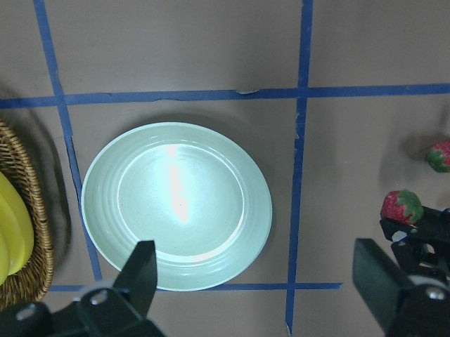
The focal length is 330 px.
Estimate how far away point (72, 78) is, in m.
0.314
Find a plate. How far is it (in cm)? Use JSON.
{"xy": [176, 185], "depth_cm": 34.8}
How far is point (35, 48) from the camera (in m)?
0.305
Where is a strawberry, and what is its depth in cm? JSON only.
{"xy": [402, 206], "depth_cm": 28.8}
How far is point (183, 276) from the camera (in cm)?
38.0
